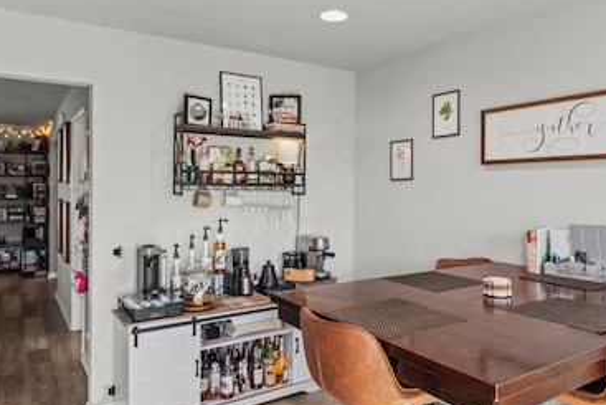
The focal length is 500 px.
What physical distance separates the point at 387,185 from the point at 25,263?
21.5ft

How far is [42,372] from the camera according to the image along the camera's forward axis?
3.90 m

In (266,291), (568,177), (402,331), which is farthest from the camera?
(266,291)

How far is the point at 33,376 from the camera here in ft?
12.6

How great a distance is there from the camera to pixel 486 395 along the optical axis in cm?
106

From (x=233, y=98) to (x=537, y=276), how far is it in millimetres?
2227

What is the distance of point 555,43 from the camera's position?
8.17 feet

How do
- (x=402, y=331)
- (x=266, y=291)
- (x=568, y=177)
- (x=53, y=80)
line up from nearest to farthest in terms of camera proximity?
(x=402, y=331), (x=568, y=177), (x=53, y=80), (x=266, y=291)

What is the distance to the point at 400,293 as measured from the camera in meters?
1.98

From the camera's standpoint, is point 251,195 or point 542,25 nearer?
point 542,25

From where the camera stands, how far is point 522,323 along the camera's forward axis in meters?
1.53

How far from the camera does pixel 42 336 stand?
4798 mm

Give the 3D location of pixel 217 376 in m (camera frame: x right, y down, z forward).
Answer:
(-0.51, 1.05, 3.15)

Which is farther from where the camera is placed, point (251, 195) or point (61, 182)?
point (61, 182)

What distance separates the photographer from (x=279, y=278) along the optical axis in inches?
147

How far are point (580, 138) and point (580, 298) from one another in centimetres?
91

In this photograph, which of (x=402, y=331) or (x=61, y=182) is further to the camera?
(x=61, y=182)

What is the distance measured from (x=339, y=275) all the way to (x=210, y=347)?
1353 millimetres

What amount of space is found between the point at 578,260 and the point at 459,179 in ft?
3.23

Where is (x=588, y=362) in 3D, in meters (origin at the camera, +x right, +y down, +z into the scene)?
(0.74, 0.41, 1.26)

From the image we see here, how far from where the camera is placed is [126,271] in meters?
3.19

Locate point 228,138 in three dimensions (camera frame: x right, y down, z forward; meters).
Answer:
(-0.51, -0.46, 3.50)

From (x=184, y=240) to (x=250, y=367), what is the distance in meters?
0.93
